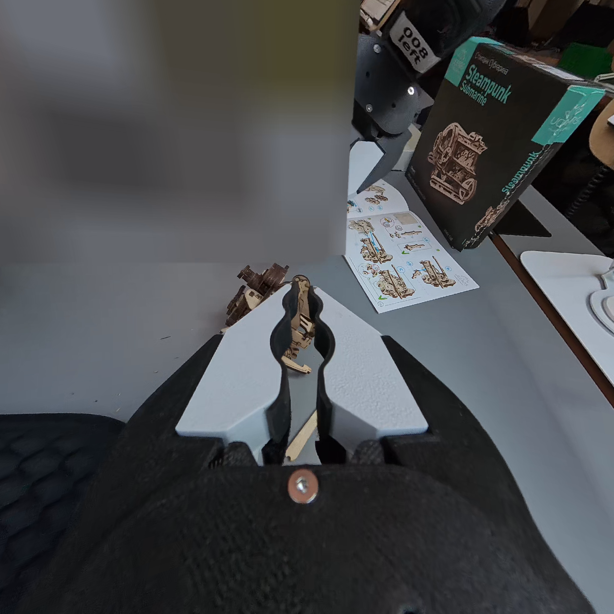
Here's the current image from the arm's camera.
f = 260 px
Compute the depth difference, the surface at (581, 165) minus the surface at (360, 249).
110.9 centimetres
Let me check the distance from the surface at (126, 311) to the surface at (17, 330).
7.7 centimetres
Give me the depth of the surface at (17, 330).
20.9 centimetres
Depth ordering question: the surface at (399, 19) in front of the surface at (27, 464) relative to the camera?
no
What distance is the surface at (126, 311) from the camera at?
23.2 centimetres
